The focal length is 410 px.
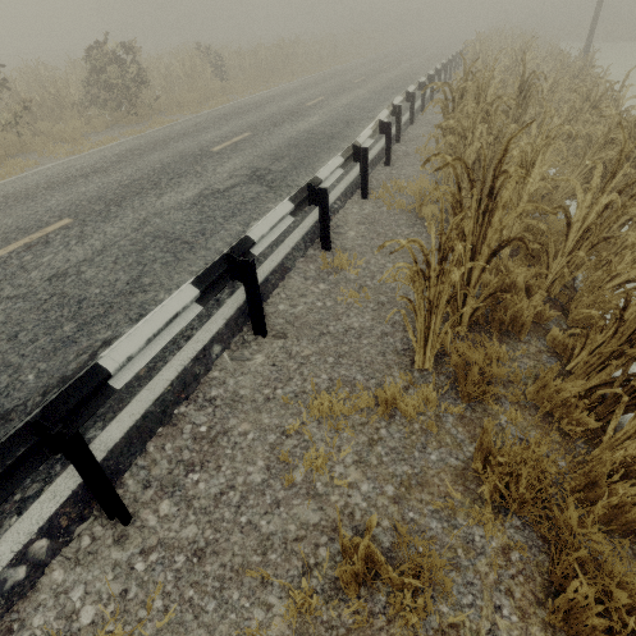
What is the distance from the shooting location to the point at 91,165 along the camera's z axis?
9.30m

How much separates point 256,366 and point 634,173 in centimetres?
570

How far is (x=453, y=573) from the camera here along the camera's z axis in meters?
2.47

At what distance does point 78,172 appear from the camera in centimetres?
892

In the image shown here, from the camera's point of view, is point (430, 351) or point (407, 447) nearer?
point (407, 447)

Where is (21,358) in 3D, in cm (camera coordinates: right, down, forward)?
(-276, 37, 399)

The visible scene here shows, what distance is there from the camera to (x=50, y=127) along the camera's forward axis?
13213 mm

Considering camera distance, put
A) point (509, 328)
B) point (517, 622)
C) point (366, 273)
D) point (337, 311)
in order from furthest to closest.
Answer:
point (366, 273) → point (337, 311) → point (509, 328) → point (517, 622)

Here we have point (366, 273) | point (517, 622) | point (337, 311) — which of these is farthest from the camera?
point (366, 273)

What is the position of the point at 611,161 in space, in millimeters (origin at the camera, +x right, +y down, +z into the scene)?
(4254, -2268, 5642)

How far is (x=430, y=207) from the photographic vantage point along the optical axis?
5854 millimetres

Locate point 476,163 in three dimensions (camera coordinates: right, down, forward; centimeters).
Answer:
(268, -261, 665)

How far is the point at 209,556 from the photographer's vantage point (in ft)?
8.76

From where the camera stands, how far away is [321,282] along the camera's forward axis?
202 inches

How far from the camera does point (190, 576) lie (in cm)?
259

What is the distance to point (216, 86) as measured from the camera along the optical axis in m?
18.4

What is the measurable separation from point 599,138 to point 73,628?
819cm

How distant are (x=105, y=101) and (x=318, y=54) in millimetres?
19765

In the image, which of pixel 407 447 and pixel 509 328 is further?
pixel 509 328

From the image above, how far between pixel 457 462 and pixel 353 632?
129 centimetres

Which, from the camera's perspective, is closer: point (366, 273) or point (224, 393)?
point (224, 393)

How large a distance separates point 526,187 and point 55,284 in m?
5.75
